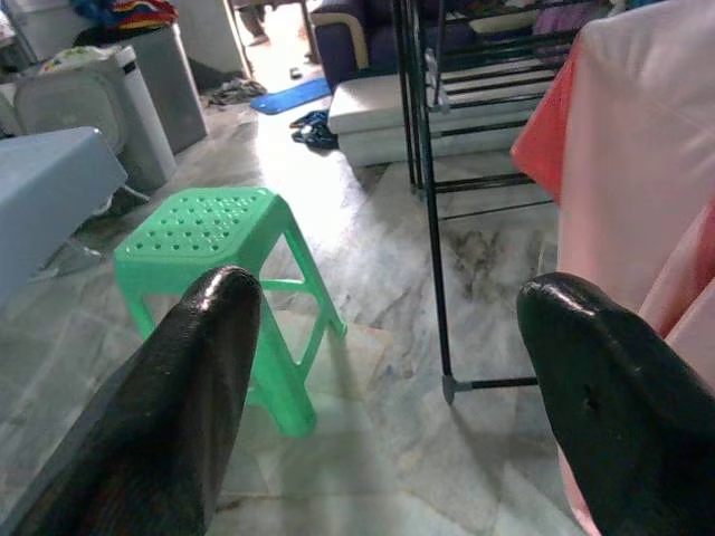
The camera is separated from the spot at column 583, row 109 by 15 inches.
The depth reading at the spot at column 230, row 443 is 3 inches.
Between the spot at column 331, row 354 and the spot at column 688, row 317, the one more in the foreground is the spot at column 688, row 317.
